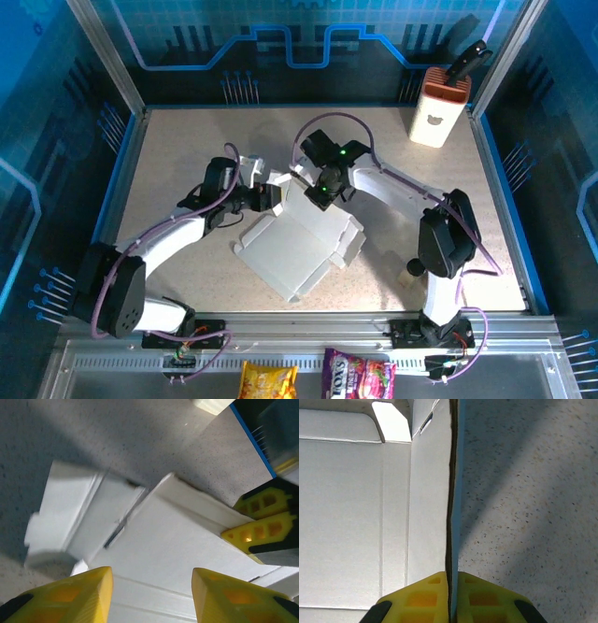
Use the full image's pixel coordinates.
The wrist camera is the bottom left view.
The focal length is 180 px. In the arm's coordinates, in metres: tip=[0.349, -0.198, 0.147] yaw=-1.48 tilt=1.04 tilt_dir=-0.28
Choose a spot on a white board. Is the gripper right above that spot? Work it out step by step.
White board: at (172, 539)
Where the gripper would land: (86, 589)
Error right in the picture ≈ 0.052 m
Error up in the picture ≈ 0.041 m
Picture right, in the arm's axes = (cos(yaw), sin(yaw)) = (cos(-1.48), sin(-1.48)) = (0.091, -0.996)
Picture up, in the arm's axes = (-sin(yaw), cos(yaw)) = (0.996, 0.091)
Move = error right · picture right + error up · picture up = 0.052 · (0.091, -0.996) + 0.041 · (0.996, 0.091) = (0.046, -0.048) m
Goal = tip + move = (0.349, -0.198) + (0.046, -0.048) = (0.395, -0.246) m
Length of the move = √(0.046² + (-0.048)²) = 0.066 m
Lined up (within 0.02 m)? 0.066 ≥ 0.02, so no
